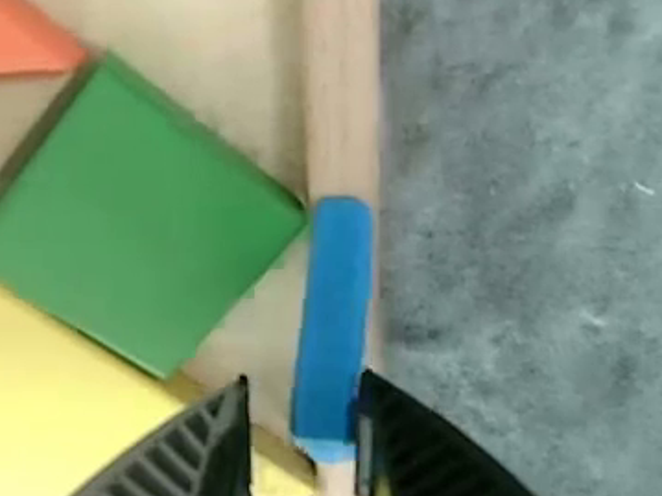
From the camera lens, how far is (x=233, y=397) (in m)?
0.12

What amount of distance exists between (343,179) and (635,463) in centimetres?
9.5

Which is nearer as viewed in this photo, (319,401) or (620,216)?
(319,401)

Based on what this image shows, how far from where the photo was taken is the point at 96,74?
0.10 metres

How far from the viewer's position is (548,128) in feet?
0.42

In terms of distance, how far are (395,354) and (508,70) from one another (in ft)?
0.17

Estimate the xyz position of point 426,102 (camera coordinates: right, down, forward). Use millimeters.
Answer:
(14, -21, 124)

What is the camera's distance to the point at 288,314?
135 mm

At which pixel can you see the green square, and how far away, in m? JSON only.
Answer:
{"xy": [130, 214], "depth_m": 0.115}

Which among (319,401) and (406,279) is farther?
(406,279)

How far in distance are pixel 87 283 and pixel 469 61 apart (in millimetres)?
63

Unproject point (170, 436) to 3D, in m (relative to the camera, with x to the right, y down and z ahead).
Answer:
(-0.021, 0.025, 0.110)

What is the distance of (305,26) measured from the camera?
0.11m

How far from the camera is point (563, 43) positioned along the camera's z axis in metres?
0.12

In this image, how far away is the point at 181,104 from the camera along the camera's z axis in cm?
11.6

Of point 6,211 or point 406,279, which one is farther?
point 406,279

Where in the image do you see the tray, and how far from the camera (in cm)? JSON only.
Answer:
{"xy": [338, 39], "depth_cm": 10.8}

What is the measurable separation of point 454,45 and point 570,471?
3.63 inches

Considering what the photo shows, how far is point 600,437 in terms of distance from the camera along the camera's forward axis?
16.4 centimetres
